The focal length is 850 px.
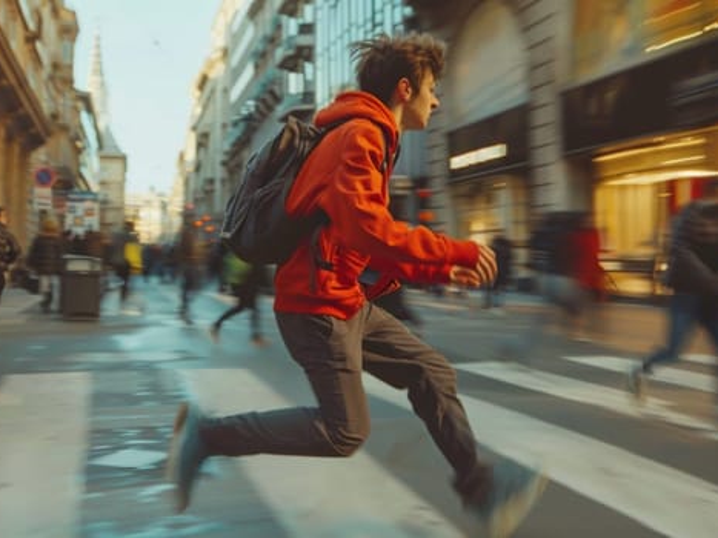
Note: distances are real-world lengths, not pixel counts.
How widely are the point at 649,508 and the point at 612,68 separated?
15744 mm

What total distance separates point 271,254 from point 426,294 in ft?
65.9

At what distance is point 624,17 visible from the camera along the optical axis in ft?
58.3

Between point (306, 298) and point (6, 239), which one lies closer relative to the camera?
point (306, 298)

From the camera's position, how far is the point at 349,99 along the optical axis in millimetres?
2797

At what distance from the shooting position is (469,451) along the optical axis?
2960mm

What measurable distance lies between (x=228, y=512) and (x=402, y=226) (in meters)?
1.50

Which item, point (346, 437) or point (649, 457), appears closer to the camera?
point (346, 437)

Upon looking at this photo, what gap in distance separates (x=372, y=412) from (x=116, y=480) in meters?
2.13

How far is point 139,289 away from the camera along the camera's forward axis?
27.3 meters

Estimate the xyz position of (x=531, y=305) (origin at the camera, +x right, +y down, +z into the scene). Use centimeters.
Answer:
(366, 77, 1813)

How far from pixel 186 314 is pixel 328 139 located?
1119 cm

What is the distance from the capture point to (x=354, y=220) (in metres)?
2.57

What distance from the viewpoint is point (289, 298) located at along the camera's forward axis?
2.78m

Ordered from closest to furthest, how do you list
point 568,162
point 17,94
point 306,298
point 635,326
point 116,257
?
1. point 306,298
2. point 635,326
3. point 116,257
4. point 568,162
5. point 17,94

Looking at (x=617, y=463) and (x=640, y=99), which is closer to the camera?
(x=617, y=463)

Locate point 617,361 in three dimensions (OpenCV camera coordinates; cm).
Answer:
(255, 92, 847)

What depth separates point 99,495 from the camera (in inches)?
142

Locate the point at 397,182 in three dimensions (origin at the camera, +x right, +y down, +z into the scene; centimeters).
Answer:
(122, -276, 2694)

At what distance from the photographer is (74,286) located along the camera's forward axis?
43.6ft

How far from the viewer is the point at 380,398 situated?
20.1 ft

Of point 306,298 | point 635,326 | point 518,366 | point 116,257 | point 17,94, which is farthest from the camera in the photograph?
point 17,94

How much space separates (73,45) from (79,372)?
5965 centimetres
